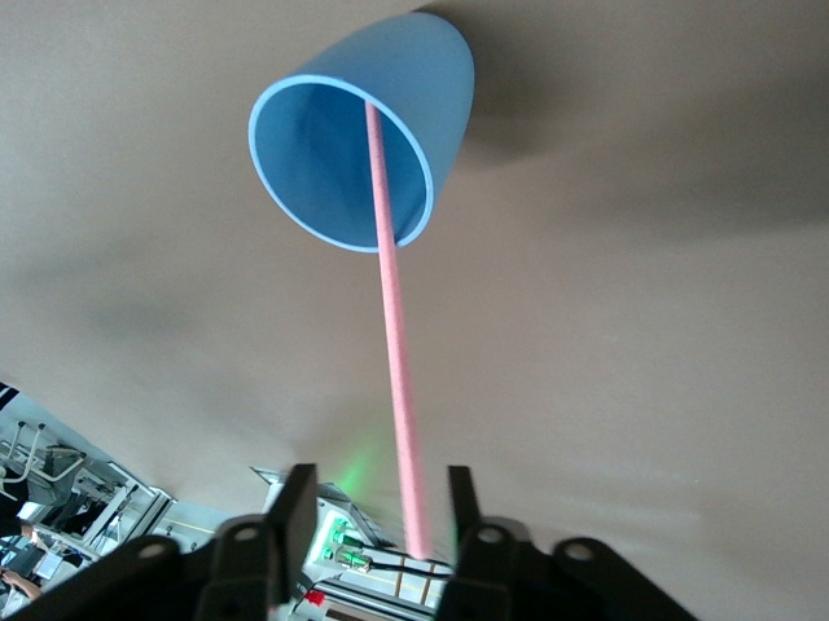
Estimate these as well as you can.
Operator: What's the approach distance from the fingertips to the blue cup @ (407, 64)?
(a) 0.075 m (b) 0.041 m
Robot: b
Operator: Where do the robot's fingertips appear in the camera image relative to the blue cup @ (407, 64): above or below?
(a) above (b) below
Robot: b
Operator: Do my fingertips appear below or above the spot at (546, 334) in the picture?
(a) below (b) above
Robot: a
